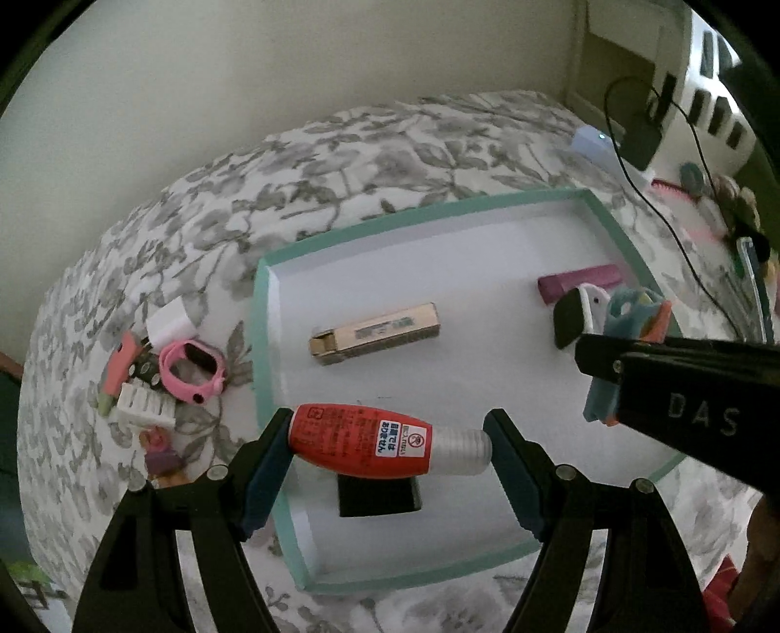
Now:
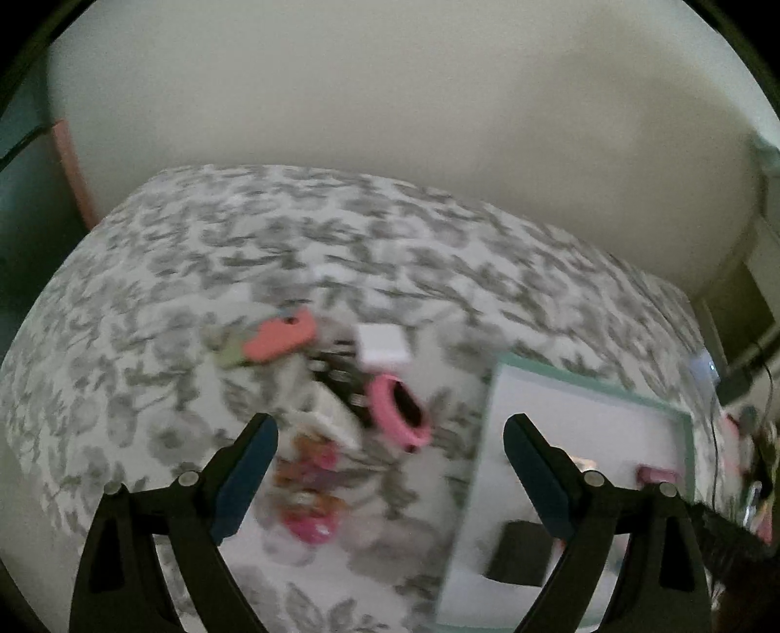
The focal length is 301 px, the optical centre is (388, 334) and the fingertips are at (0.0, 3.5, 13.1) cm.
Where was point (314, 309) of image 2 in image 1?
[137, 327]
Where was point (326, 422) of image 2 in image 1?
[133, 412]
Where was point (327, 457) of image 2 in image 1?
[156, 441]
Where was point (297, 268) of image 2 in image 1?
[122, 304]
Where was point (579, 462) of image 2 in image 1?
[405, 316]
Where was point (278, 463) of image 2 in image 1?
[145, 465]
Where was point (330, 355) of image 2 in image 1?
[140, 356]
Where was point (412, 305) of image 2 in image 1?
[194, 270]
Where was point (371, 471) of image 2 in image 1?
[204, 437]
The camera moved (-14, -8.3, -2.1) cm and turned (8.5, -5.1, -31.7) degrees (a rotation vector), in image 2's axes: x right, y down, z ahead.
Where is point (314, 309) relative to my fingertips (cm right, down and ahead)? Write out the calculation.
In image 1: (137, 327)
Lens distortion: too large to triangulate
Depth by eye ~ 29.3 cm
Right of the camera ~ -7.4 cm
Down from the camera ~ -2.5 cm
Offset = (right, down, depth) - fingertips = (-7.4, -2.5, 29.3) - (0.0, 3.5, 13.1) = (-7.4, -6.0, 16.2) cm
If I closed now, would that point be between the fingertips? no
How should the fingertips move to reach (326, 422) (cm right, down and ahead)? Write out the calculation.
In image 1: (133, 412)
Lens distortion: too large to triangulate
Depth by eye ~ 18.9 cm
Right of the camera ~ -4.1 cm
Down from the camera ~ 5.8 cm
Offset = (right, down, depth) - fingertips = (-4.1, 5.8, 18.9) - (0.0, 3.5, 13.1) = (-4.1, 2.3, 5.8) cm
If I closed now, would that point be between the fingertips? no
